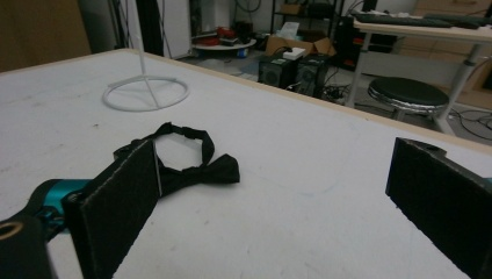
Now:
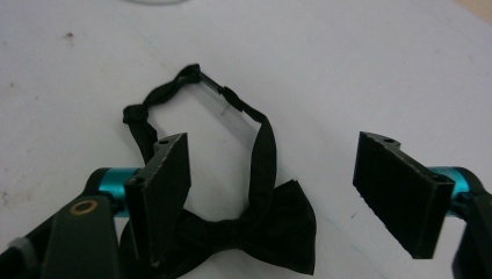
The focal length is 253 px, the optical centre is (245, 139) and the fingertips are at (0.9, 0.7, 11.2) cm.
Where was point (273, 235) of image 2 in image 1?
[216, 168]
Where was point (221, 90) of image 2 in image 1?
[182, 130]
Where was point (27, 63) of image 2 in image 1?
[70, 137]
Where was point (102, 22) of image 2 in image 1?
[115, 119]
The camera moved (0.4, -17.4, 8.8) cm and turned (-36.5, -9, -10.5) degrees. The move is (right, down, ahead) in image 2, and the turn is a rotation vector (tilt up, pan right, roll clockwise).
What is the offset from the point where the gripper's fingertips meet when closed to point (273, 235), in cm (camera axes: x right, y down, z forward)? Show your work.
In image 1: (216, 168)
Lens distortion: small
With the camera's turn undone = (216, 168) rotated by (36.5, 9, 10.5) degrees = (267, -9)
Shift in y = -9 − 235 = -244 px
Pixels from centre = -9 − 139 = -148 px
Depth = (focal length × move down − pixels from centre × move ahead) ÷ shift = (253 × (-17.4) − (-148) × 8.8) ÷ (-244) = (-4402.2 − (-1302.4)) ÷ (-244) = -3099.8 ÷ (-244) = 12.7 cm
Right of the camera = (x − centre x) × depth ÷ focal length = (273 − 245) × 12.7 ÷ 253 = 1.4 cm
Down from the camera = (y − centre y) × depth ÷ focal length = (235 − 139) × 12.7 ÷ 253 = 4.8 cm
From the fingertips = (right, down, depth) − fingertips = (1.4, 4.8, 12.7) − (0.9, 0.7, 11.2) = (0.5, 4.1, 1.5) cm
Would the fingertips close on that exact spot? no
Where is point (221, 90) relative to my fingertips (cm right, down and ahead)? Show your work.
In image 1: (182, 130)
Lens distortion: small
With the camera's turn undone = (182, 130) rotated by (36.5, 9, 10.5) degrees = (233, -71)
Shift in y = -71 − 90 = -161 px
Pixels from centre = -71 − 139 = -210 px
Depth = (focal length × move down − pixels from centre × move ahead) ÷ shift = (253 × (-17.4) − (-210) × 8.8) ÷ (-161) = (-4402.2 − (-1848)) ÷ (-161) = -2554.2 ÷ (-161) = 15.9 cm
Right of the camera = (x − centre x) × depth ÷ focal length = (221 − 245) × 15.9 ÷ 253 = -1.5 cm
Down from the camera = (y − centre y) × depth ÷ focal length = (90 − 139) × 15.9 ÷ 253 = -3.1 cm
From the fingertips = (right, down, depth) − fingertips = (-1.5, -3.1, 15.9) − (0.9, 0.7, 11.2) = (-2.4, -3.8, 4.7) cm
Would the fingertips close on that exact spot? no
